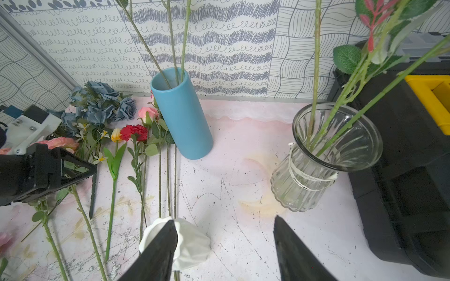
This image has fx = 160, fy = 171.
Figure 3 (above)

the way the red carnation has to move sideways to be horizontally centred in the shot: right.
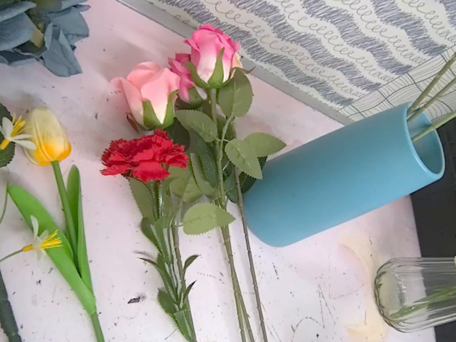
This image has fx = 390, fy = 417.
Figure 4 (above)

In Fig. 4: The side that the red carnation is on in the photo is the left.
